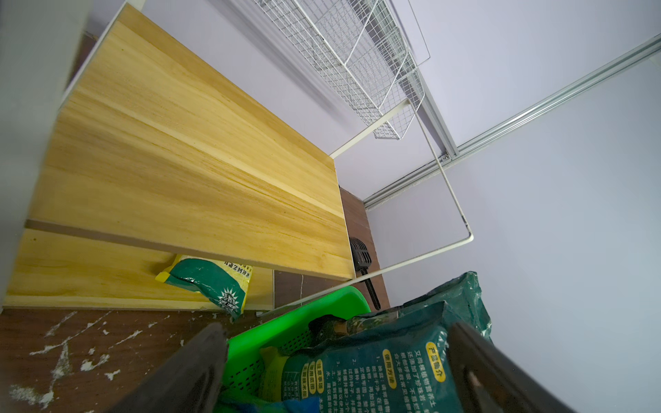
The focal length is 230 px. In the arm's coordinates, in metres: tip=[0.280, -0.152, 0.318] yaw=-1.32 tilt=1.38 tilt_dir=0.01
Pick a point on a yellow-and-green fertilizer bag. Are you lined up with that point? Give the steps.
Yellow-and-green fertilizer bag: pixel (219, 278)
Going straight down, the gripper lands at: (206, 373)
Error right in the image ≈ 0.046 m
Error up in the image ≈ 0.129 m
Image right, in the arm's axes = (cos(yaw), sin(yaw)) = (cos(-1.32), sin(-1.32)) = (0.248, -0.969)
Image up, in the arm's axes = (-sin(yaw), cos(yaw)) = (0.969, 0.248)
Move = error right · image right + error up · image up = 0.046 · (0.248, -0.969) + 0.129 · (0.969, 0.248) = (0.136, -0.013) m
Goal = tip + move = (0.280, -0.152) + (0.136, -0.013) = (0.416, -0.165) m
Length of the move = √(0.136² + (-0.013)²) = 0.137 m
Lined up (within 0.02 m)? 0.137 ≥ 0.02, so no
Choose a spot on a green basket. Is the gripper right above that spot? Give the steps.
Green basket: pixel (285, 333)
Going straight down, the gripper lands at: (206, 373)
Error right in the image ≈ 0.188 m
Error up in the image ≈ 0.102 m
Image right, in the arm's axes = (cos(yaw), sin(yaw)) = (cos(-1.32), sin(-1.32)) = (0.248, -0.969)
Image up, in the arm's axes = (-sin(yaw), cos(yaw)) = (0.969, 0.248)
Move = error right · image right + error up · image up = 0.188 · (0.248, -0.969) + 0.102 · (0.969, 0.248) = (0.145, -0.157) m
Goal = tip + move = (0.280, -0.152) + (0.145, -0.157) = (0.425, -0.309) m
Length of the move = √(0.145² + (-0.157)²) = 0.214 m
Lined up (within 0.02 m)? 0.214 ≥ 0.02, so no
